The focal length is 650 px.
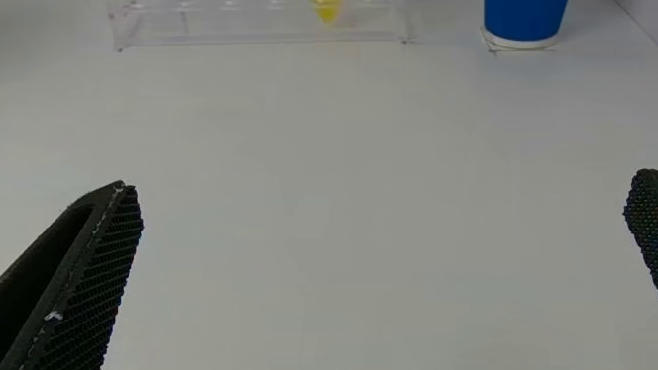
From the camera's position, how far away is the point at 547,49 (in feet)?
1.66

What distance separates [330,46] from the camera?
0.52m

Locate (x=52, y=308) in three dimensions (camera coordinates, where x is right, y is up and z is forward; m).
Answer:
(-0.039, -0.017, 0.089)

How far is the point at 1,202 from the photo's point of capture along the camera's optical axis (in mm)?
362

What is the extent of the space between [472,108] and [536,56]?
100 mm

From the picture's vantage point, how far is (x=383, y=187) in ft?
1.20

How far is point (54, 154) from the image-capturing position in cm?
40.1

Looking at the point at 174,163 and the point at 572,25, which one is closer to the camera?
the point at 174,163

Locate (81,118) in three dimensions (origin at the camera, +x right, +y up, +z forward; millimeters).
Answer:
(-166, 44, 437)

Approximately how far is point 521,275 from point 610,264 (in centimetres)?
4.5

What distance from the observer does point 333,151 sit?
39.5 centimetres

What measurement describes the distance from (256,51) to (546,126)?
0.758 feet

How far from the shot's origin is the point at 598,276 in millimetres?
301

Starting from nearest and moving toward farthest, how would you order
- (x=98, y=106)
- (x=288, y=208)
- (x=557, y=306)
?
(x=557, y=306)
(x=288, y=208)
(x=98, y=106)

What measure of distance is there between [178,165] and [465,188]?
6.62 inches

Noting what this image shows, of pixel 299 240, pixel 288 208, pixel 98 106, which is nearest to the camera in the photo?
pixel 299 240

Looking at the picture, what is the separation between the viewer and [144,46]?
53.3cm

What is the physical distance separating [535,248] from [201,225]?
172 millimetres

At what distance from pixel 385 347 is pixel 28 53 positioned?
411 millimetres

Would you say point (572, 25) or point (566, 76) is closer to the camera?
point (566, 76)

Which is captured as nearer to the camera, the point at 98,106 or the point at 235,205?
the point at 235,205

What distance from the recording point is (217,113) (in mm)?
437

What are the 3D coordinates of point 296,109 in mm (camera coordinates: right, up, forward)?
(-22, 51, 440)
